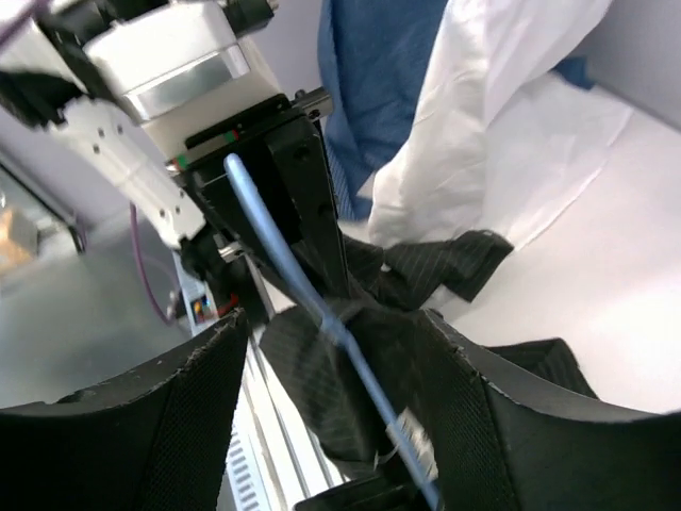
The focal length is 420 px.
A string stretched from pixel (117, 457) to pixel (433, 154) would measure 454 millimeters.
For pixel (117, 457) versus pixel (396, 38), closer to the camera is pixel (117, 457).
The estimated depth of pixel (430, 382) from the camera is 127 millimeters.
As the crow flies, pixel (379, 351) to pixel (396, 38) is 557 millimeters.
